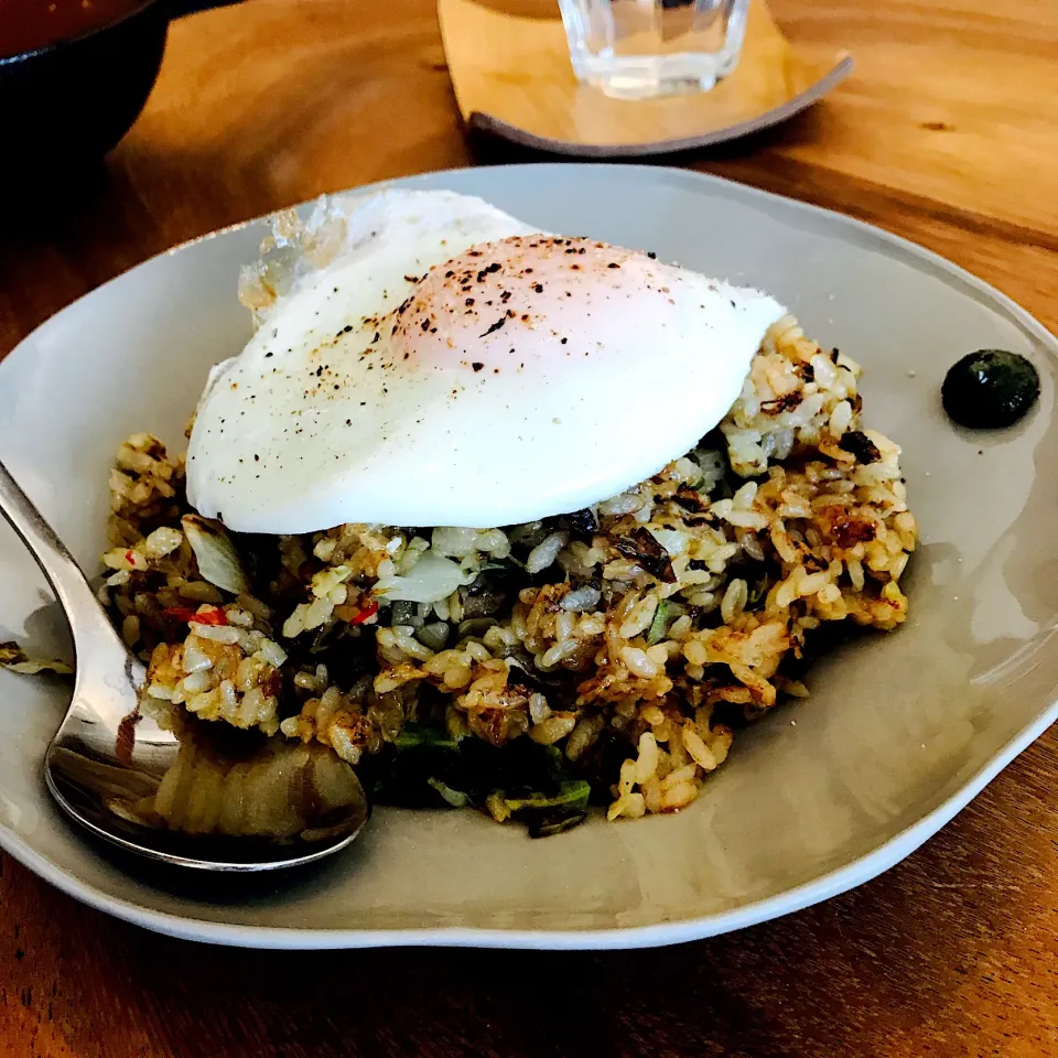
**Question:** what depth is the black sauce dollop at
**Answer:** 10 inches

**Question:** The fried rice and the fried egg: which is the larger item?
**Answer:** The fried rice

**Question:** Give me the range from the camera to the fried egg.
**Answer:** 10 inches

